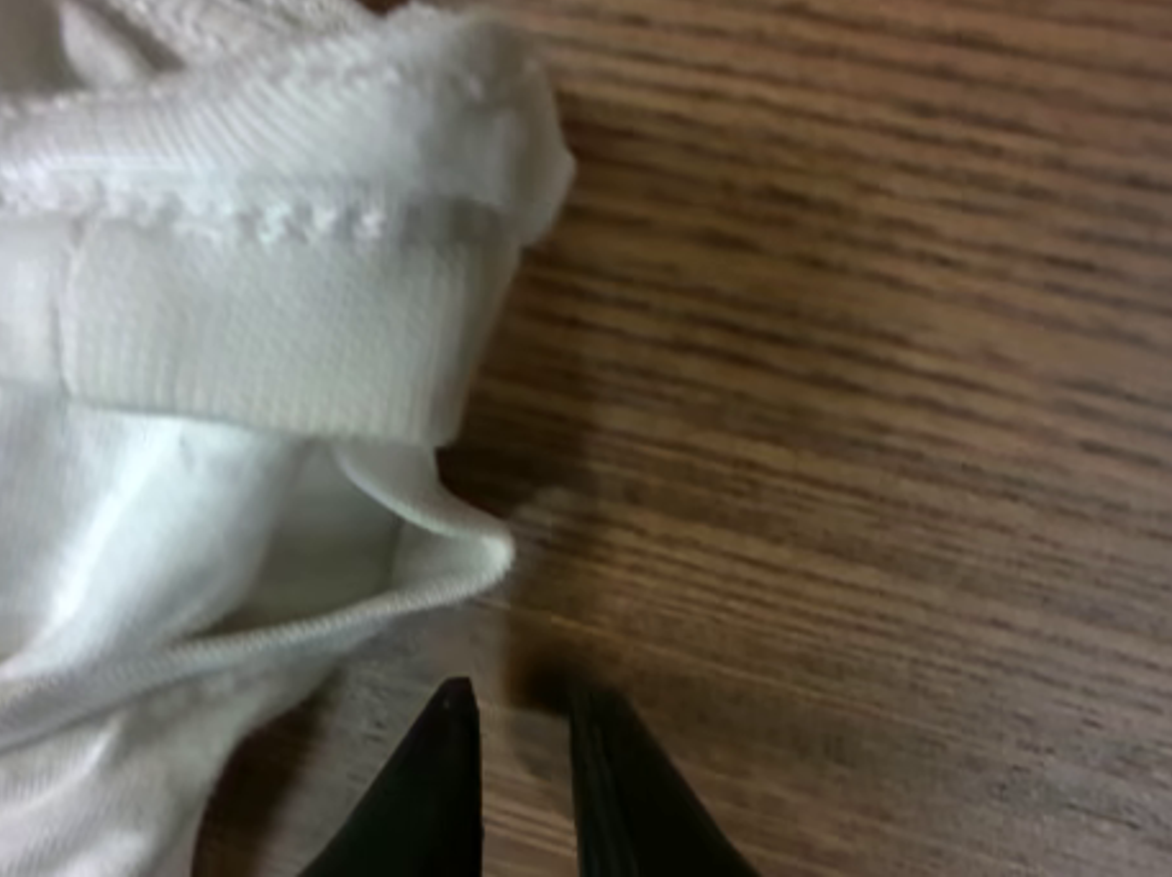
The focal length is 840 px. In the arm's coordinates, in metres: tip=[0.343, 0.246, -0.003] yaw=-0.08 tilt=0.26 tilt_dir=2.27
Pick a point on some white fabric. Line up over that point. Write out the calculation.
White fabric: pixel (57, 560)
Going straight down, the gripper lands at: (553, 683)
Offset right in the image ≈ -0.046 m
Offset up in the image ≈ 0.022 m
Image right, in the arm's axes = (cos(yaw), sin(yaw)) = (cos(-0.08), sin(-0.08)) = (0.997, -0.080)
Image up, in the arm's axes = (-sin(yaw), cos(yaw)) = (0.080, 0.997)
Move = offset right · image right + offset up · image up = -0.046 · (0.997, -0.080) + 0.022 · (0.080, 0.997) = (-0.044, 0.026) m
New position = tip + move = (0.343, 0.246) + (-0.044, 0.026) = (0.299, 0.272) m
Length of the move = √((-0.044)² + 0.026²) = 0.051 m
Lined up to begin with (within 0.02 m)? 0.051 ≥ 0.02, so no
